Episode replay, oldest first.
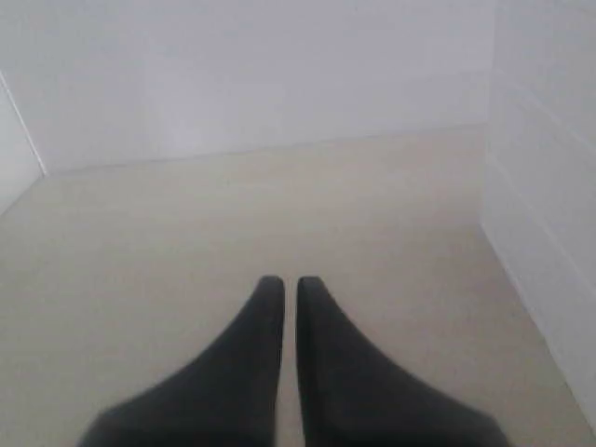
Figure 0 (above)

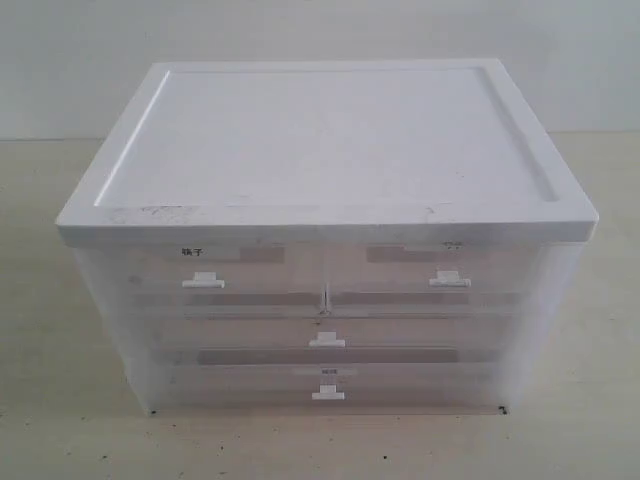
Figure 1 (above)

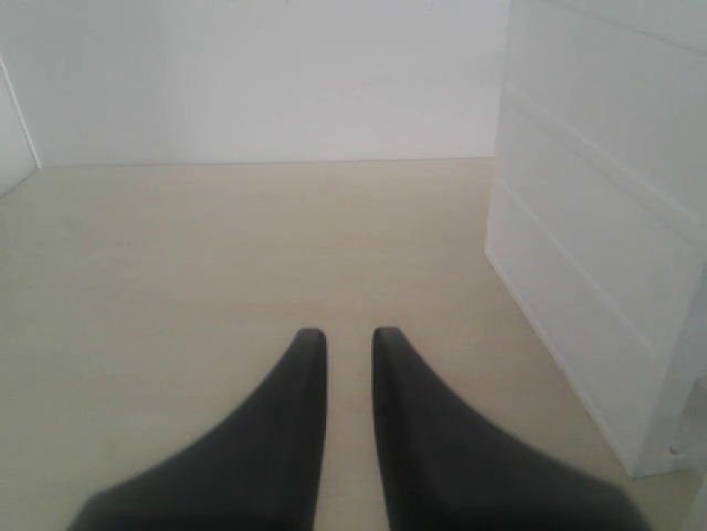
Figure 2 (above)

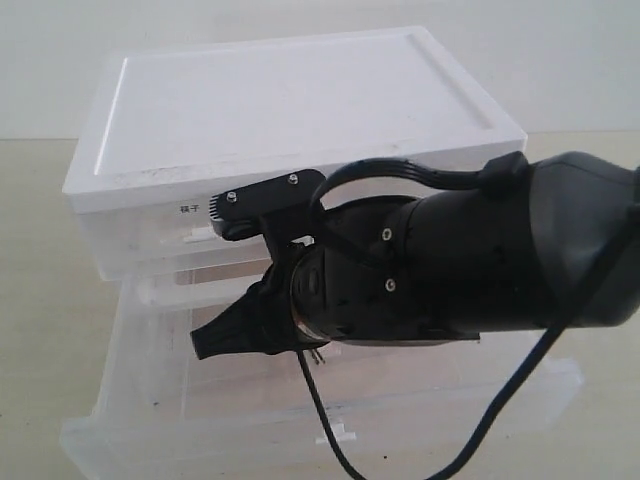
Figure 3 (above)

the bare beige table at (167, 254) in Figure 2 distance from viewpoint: 39.8 centimetres.
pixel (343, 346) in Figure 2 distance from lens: 30.6 centimetres.
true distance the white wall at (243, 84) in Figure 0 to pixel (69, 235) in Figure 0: 23.9 centimetres.
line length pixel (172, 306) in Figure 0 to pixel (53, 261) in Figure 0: 15.3 centimetres.
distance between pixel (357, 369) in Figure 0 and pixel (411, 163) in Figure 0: 41.7 centimetres.
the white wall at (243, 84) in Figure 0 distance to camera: 51.4 centimetres.
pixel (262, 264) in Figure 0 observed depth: 35.9 centimetres.
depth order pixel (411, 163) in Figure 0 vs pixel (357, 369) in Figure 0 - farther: Pixel (411, 163) in Figure 0.
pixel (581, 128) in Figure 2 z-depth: 24.6 centimetres.
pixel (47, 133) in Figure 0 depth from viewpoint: 54.4 centimetres.
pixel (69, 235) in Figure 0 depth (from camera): 44.7 centimetres.
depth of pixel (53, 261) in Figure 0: 41.1 centimetres.
